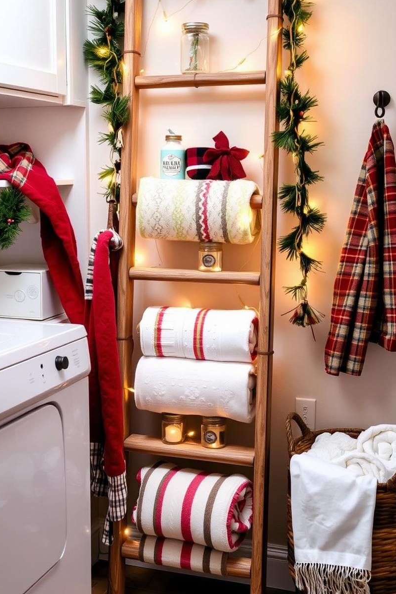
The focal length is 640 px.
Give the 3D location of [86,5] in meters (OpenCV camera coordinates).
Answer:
(-0.35, -0.92, 2.01)

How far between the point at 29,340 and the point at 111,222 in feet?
2.23

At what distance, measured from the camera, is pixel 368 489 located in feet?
4.99

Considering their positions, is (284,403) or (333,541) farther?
(284,403)

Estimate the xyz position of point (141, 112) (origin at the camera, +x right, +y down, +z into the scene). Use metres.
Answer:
(-0.18, -0.59, 2.04)

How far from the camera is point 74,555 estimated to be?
4.68 ft

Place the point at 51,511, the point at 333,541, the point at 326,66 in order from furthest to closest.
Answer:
1. the point at 326,66
2. the point at 333,541
3. the point at 51,511

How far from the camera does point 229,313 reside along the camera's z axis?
5.98 feet

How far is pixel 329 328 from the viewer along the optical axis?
1.95 m

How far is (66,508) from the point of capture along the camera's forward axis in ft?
4.55

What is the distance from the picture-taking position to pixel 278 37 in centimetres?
176

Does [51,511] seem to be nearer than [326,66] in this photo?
Yes

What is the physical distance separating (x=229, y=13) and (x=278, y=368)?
3.58 ft

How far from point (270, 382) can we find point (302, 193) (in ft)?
1.82

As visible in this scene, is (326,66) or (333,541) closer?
(333,541)

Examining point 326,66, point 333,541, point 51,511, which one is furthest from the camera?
point 326,66

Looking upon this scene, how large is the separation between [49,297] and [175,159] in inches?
21.9

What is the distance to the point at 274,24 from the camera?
1736mm

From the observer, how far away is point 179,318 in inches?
72.0

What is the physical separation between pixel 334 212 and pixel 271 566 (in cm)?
115

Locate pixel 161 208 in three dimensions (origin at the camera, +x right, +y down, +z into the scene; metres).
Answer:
(-0.10, -0.25, 1.79)

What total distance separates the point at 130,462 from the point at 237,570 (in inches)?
21.1

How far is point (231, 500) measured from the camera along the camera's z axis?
1.78m
